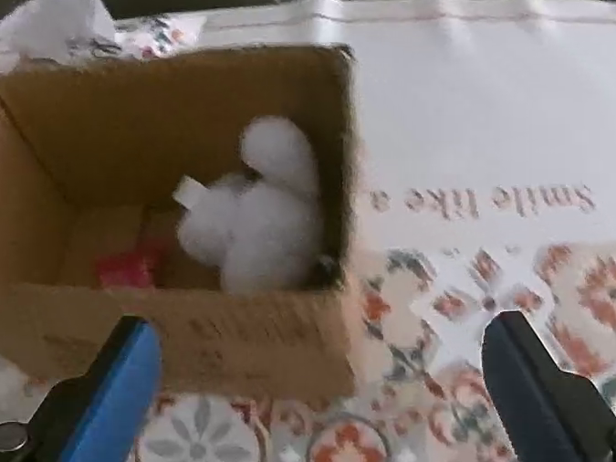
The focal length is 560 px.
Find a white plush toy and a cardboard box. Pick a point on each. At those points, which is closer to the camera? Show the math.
White plush toy: at (262, 231), depth: about 32.3 cm
Cardboard box: at (64, 165), depth: about 37.8 cm
Depths: 32.3 < 37.8
Closer to the camera: white plush toy
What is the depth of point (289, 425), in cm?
31.9
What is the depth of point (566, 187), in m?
0.402
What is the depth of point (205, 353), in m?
0.257
